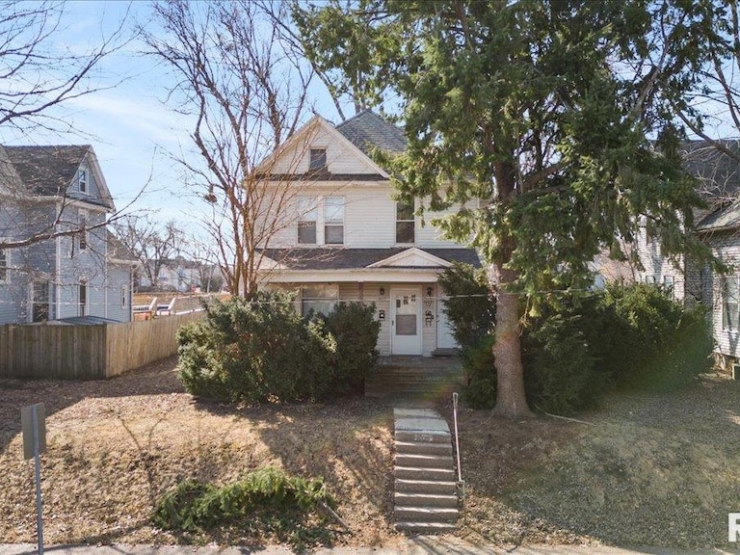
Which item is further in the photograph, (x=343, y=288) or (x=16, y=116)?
(x=343, y=288)

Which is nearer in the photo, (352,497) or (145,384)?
(352,497)

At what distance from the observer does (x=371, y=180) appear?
17925 mm

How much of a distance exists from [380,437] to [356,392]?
323 cm

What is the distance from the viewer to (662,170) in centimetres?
981

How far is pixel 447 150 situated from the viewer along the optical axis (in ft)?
34.4

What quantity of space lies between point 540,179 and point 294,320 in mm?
5838

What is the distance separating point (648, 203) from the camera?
9.06m

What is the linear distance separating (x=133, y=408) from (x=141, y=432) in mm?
2196

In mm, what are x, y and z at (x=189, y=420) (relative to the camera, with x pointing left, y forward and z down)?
(3686, 12113, 2916)

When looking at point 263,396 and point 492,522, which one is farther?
point 263,396

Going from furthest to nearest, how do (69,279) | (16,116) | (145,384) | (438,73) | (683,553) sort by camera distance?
(69,279) → (145,384) → (16,116) → (438,73) → (683,553)

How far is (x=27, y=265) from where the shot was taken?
45.3ft

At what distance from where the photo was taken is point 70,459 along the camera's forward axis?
1039 cm

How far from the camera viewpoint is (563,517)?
9.29 meters

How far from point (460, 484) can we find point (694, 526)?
138 inches

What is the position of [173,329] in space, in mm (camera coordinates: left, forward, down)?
(7898, 23904, 2073)

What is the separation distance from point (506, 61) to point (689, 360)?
30.5 ft

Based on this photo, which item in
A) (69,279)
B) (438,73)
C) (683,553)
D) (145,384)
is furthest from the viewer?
(69,279)

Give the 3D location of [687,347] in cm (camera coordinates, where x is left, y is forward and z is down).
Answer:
(-785, 1492, 173)

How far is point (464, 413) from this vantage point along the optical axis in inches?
485

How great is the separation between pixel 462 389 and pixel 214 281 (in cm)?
5015

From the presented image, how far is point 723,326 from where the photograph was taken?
19.6 m
